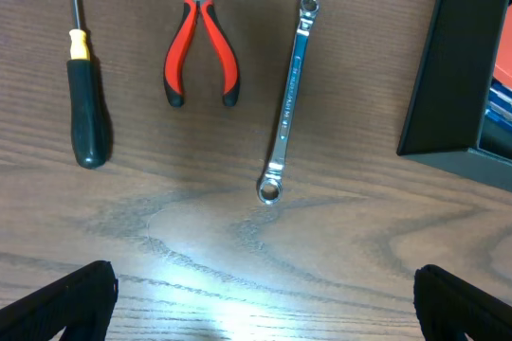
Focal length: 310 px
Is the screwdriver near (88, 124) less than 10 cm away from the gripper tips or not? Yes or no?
No.
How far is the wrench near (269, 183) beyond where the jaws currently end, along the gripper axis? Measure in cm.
13.8 cm.
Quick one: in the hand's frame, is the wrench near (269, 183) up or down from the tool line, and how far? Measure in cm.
4.1 cm down.
